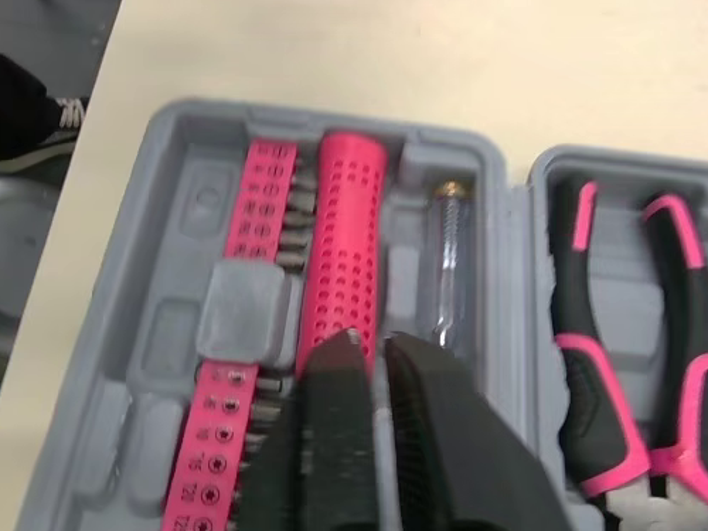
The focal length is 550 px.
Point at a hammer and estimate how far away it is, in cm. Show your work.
Location: (347, 224)
Edge pixels: (311, 252), (378, 259)
Span in the image = √((378 - 311)² + (259 - 252)²) = 67 px
True span ≈ 2.1 cm
Depth = focal length × true span / span in the image = 550 × 2.1 / 67 = 17.2 cm
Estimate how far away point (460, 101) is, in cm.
21.6
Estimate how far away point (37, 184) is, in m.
0.265
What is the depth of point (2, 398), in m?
0.164
